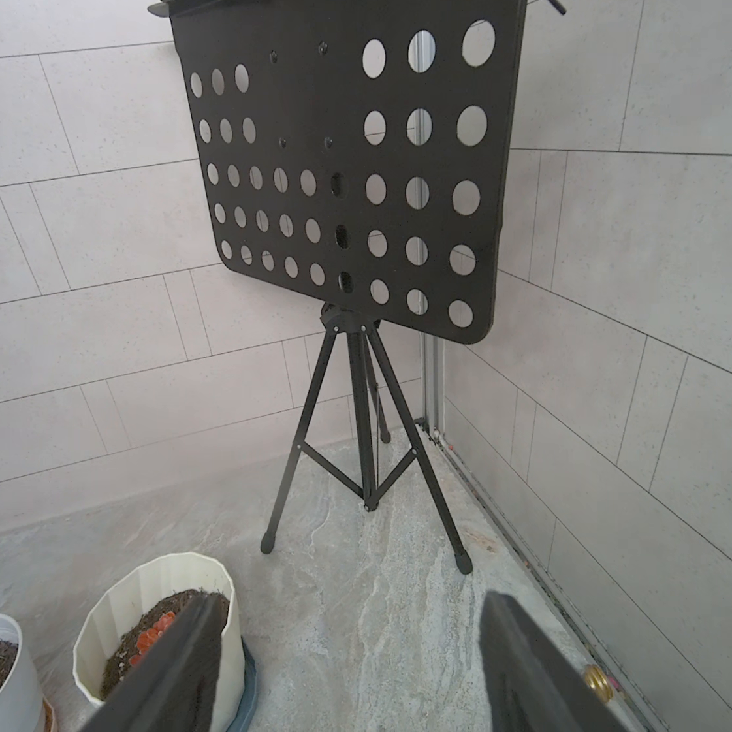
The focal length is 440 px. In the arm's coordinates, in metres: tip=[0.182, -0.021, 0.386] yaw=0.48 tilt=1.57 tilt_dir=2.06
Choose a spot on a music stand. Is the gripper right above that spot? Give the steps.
Music stand: pixel (351, 53)
Going straight down, the gripper lands: below the image
Gap right in the image ≈ 0.014 m
Gap up in the image ≈ 0.349 m
Image right, in the arm's axes = (cos(yaw), sin(yaw)) = (cos(0.48), sin(0.48)) = (0.887, 0.462)
Image up, in the arm's axes = (-sin(yaw), cos(yaw)) = (-0.462, 0.887)
Move = gap right × image right + gap up × image up = 0.014 × (0.887, 0.462) + 0.349 × (-0.462, 0.887) = (-0.149, 0.316) m
New position = tip + move = (0.182, -0.021) + (-0.149, 0.316) = (0.033, 0.295) m
Distance to move = √((-0.149)² + 0.316²) = 0.349 m
Lined up (within 0.02 m)? 0.349 ≥ 0.02, so no
